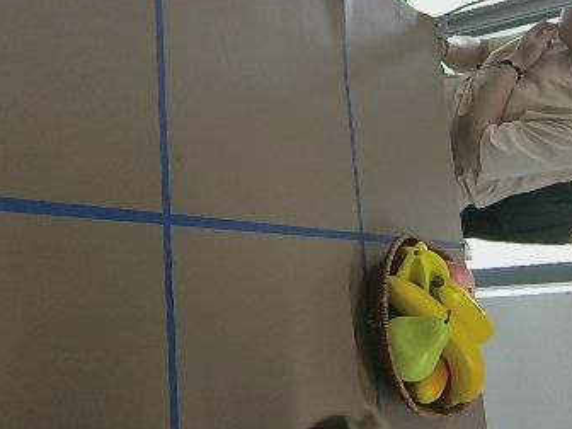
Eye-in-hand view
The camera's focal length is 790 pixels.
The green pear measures 6.1 centimeters across.
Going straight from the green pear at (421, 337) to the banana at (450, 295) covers 8.8 centimeters.
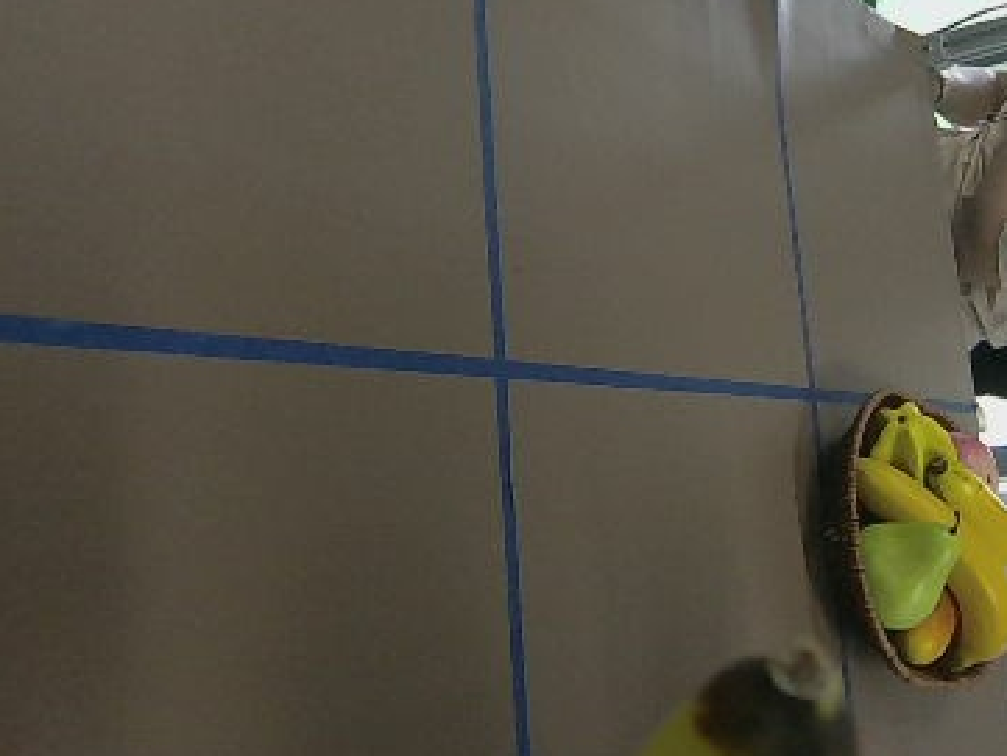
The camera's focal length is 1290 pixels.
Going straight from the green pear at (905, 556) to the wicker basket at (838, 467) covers 9.1 centimeters.
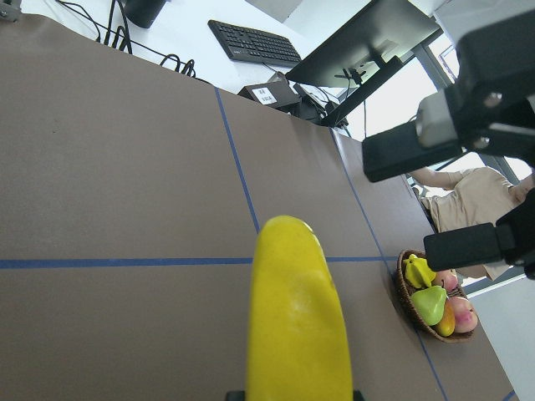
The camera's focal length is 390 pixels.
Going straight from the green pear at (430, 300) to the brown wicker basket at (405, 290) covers 5.4 centimeters.
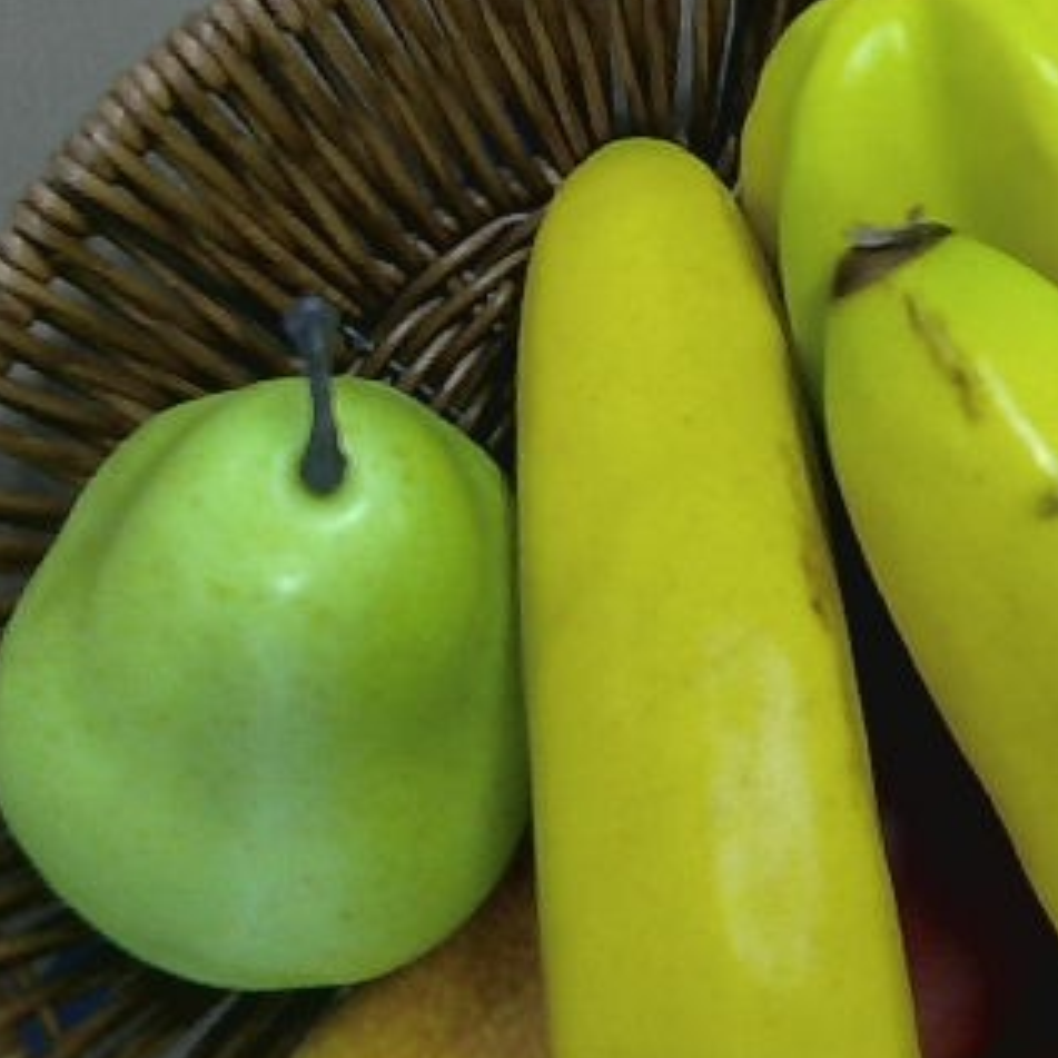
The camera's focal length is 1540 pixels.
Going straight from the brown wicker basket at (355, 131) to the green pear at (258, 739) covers 9.6 centimeters.
